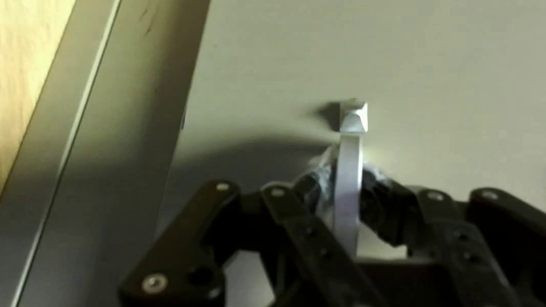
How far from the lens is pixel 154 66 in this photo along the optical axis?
0.27 m

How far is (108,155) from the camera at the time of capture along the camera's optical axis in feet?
0.80

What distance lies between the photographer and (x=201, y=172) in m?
0.18

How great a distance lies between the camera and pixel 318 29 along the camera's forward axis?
0.20 m

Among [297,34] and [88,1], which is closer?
[297,34]

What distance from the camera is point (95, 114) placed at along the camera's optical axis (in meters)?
0.26

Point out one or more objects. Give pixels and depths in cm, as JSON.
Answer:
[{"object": "small metal latch", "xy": [354, 117], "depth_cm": 17.5}, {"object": "bottom drawer", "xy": [445, 60], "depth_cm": 18.7}, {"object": "counter", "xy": [12, 35], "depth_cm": 24.8}]

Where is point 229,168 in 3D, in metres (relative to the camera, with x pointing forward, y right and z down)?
(0.184, -0.022, 0.007)

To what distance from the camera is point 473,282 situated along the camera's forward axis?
0.262 ft

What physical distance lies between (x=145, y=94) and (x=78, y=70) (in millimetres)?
63

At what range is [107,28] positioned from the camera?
0.939 ft

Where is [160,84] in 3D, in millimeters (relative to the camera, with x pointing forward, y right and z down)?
(259, -79, -48)

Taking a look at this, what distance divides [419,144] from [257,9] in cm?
11.8

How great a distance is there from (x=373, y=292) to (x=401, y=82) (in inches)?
5.35

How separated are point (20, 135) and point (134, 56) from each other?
0.10 meters

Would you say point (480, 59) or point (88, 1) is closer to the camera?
point (480, 59)

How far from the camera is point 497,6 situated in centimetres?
19.2

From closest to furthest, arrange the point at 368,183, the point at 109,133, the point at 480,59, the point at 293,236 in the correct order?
1. the point at 293,236
2. the point at 368,183
3. the point at 480,59
4. the point at 109,133
